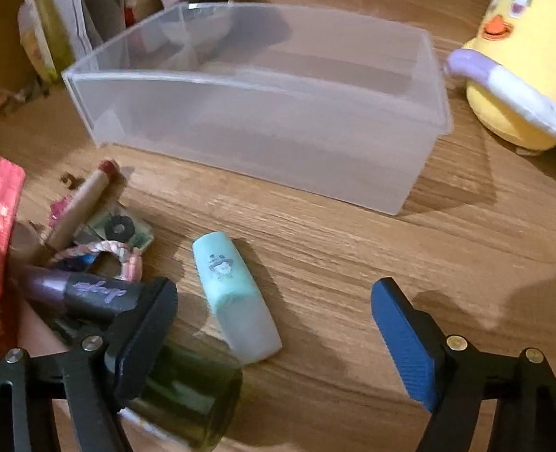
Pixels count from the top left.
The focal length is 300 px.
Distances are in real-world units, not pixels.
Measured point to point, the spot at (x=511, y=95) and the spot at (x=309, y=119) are one hundred fifty-three millimetres apart.
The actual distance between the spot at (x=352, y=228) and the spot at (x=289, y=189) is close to forty-eight millimetres.
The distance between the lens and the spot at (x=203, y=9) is two hundred forty millimetres.
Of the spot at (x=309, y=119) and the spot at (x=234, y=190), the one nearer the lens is the spot at (x=309, y=119).
